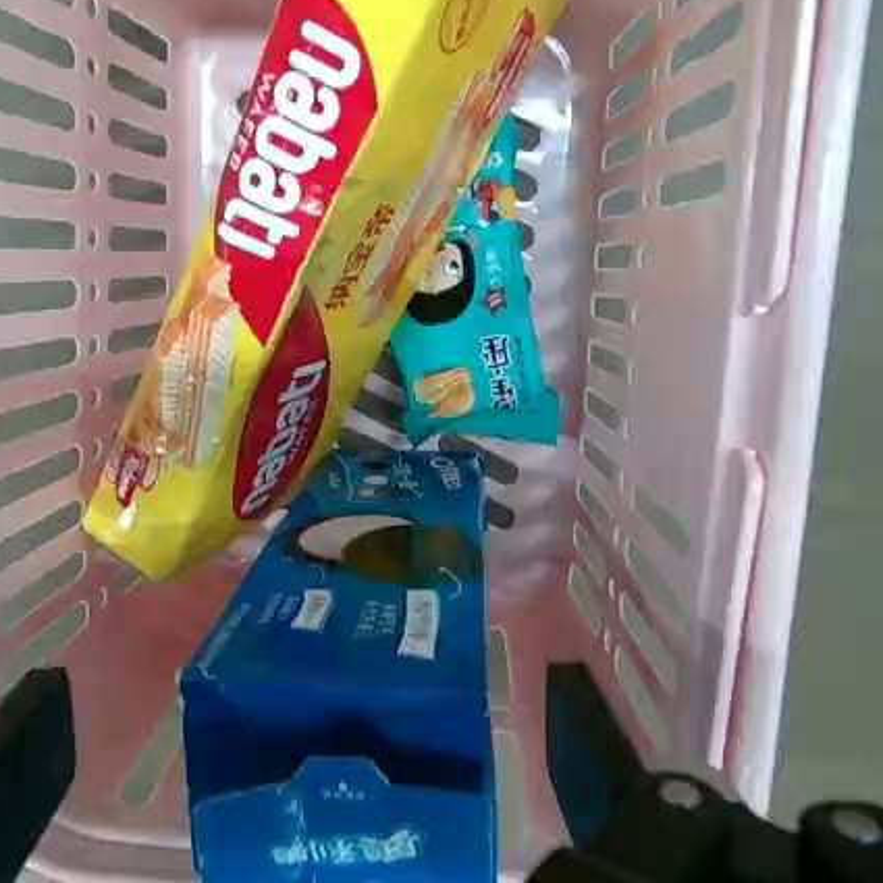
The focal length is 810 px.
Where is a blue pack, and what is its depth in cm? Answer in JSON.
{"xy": [337, 711], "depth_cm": 14.7}
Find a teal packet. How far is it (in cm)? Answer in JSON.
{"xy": [466, 333], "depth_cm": 27.2}
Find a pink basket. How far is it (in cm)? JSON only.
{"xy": [50, 42], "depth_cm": 21.7}
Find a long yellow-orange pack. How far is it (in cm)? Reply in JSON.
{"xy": [414, 11], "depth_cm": 17.3}
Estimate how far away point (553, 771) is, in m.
0.13
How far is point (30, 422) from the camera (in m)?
0.22
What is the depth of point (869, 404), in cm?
30.1
